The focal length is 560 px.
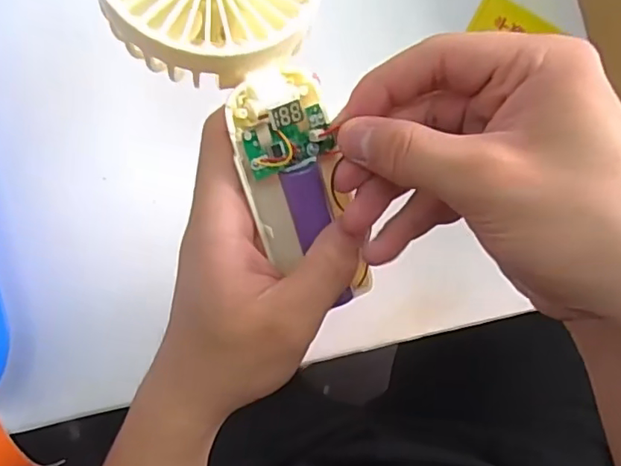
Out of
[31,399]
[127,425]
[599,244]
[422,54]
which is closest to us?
[599,244]

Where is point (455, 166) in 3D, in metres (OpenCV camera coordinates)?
(0.049, -0.021, 0.193)

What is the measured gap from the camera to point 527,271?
0.195m

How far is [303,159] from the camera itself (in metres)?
0.238

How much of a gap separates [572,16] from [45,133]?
0.335 m

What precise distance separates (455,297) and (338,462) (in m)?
0.187

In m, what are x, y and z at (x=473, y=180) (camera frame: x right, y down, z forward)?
(0.054, -0.016, 0.191)

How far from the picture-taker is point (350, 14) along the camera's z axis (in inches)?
14.83

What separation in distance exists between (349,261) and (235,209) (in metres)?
0.051

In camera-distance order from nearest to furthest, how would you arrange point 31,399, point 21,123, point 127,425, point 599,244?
point 599,244
point 127,425
point 31,399
point 21,123

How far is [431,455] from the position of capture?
17.31 inches

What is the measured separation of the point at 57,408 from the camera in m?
0.313

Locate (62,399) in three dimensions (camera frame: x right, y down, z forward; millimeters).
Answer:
(-144, 98, 315)

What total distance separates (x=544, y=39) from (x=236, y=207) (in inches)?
4.99

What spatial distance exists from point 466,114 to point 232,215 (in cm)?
10.1

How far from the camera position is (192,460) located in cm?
25.3

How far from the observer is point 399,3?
0.375m

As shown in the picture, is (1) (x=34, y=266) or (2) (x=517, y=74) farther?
(1) (x=34, y=266)

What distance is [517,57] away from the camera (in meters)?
0.201

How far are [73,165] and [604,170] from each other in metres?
0.305

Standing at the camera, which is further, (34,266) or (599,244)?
(34,266)

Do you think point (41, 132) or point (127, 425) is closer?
point (127, 425)

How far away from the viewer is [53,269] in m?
0.332
